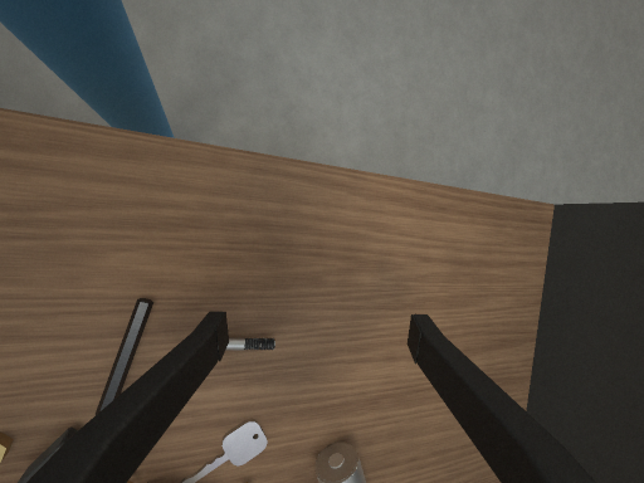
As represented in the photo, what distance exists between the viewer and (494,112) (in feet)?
4.511

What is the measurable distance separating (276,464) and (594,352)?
0.361 meters

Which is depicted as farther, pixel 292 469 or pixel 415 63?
pixel 415 63

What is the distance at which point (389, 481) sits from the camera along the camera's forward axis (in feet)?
0.854

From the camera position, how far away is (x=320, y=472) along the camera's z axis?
0.214 metres

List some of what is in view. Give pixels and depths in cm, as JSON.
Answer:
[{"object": "key", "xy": [235, 448], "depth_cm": 20.4}, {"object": "bolt", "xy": [250, 344], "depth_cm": 19.6}]

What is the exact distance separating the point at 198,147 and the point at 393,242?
0.510 ft

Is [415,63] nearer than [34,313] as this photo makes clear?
No

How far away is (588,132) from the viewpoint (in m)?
1.634

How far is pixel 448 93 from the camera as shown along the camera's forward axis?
4.167 feet

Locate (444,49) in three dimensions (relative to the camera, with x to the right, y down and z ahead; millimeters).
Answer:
(508, -795, 1243)

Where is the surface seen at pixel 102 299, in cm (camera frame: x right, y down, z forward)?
(-12.5, 3.3, 17.1)

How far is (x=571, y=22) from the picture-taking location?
1510 millimetres

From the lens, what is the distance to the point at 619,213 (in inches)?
12.76

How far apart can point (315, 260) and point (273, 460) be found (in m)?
0.149

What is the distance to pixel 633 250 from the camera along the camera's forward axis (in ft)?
1.023

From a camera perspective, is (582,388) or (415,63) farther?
(415,63)

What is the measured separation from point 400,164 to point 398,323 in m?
1.068
